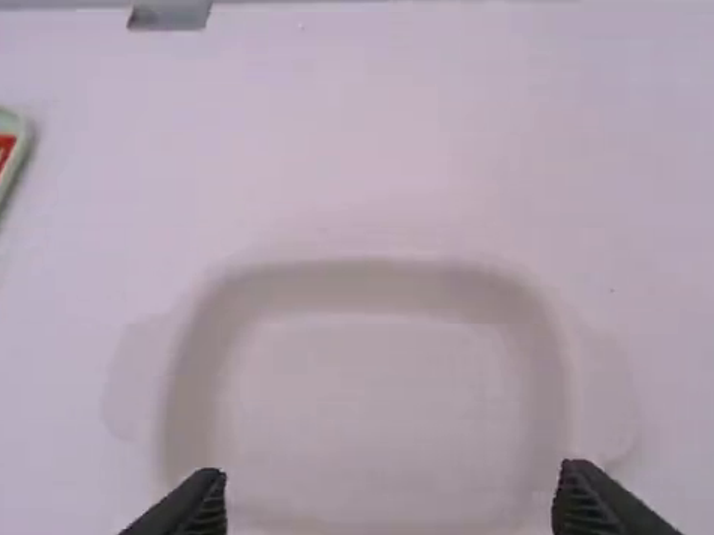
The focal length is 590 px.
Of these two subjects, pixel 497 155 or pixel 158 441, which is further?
pixel 497 155

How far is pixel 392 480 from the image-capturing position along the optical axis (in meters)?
0.277

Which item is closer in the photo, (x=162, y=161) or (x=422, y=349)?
(x=422, y=349)

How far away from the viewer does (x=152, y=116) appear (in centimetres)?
42.7

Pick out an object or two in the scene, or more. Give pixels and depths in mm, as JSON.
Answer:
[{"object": "shallow white dish", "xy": [372, 396], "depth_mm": 300}, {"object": "small grey bracket", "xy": [165, 18], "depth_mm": 487}]

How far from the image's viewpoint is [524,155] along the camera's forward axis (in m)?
0.376

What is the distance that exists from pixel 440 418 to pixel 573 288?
0.352 ft

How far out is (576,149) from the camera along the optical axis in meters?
0.374

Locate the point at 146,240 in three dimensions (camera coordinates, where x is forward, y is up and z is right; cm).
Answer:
(37.0, 1.6, -12.9)

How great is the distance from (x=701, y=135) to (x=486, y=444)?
0.252 m

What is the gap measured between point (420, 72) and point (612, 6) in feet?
0.535

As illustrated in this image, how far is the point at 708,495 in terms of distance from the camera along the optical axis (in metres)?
0.260

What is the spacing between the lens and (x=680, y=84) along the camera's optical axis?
1.297 ft

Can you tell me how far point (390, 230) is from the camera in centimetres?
35.6

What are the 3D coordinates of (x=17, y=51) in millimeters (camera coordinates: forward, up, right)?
(480, 170, -268)

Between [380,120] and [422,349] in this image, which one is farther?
[380,120]

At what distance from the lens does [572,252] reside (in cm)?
33.5

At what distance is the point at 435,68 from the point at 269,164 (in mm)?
141
